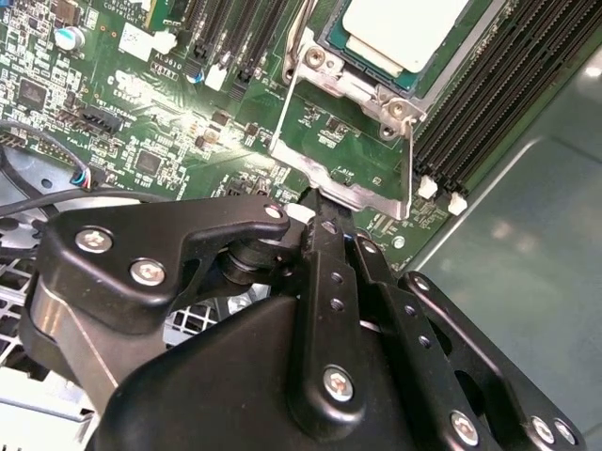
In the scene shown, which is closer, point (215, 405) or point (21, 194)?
point (215, 405)

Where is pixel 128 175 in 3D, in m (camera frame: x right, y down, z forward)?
(-0.090, -0.026, 0.196)

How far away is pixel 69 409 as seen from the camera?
0.170 metres

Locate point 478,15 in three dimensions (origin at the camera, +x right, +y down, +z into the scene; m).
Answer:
(0.078, -0.091, 0.162)

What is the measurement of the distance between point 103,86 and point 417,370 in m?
0.177

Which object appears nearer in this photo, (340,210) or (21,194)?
(340,210)

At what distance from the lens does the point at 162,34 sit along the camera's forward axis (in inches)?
5.69

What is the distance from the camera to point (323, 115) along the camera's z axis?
184 millimetres

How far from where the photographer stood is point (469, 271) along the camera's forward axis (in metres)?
0.191

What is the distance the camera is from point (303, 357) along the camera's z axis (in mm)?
65

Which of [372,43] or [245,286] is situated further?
[372,43]

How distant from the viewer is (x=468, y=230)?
203 millimetres

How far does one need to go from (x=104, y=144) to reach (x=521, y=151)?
0.212 metres

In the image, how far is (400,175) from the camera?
20.1cm

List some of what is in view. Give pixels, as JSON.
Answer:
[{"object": "cpu cover", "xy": [352, 188]}]

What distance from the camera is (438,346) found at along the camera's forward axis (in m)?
0.086

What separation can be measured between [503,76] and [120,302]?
188 mm

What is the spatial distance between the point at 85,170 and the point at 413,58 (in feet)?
0.523
